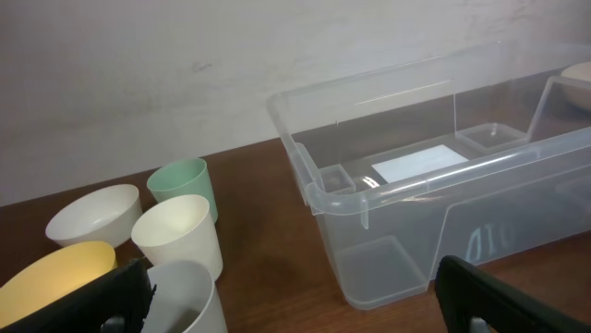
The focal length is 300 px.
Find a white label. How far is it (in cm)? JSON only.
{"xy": [438, 157], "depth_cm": 44.8}
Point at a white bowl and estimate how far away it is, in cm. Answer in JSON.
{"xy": [105, 227], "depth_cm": 38.0}
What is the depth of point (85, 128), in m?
0.54
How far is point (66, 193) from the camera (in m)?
0.57
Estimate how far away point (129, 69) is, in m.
0.51
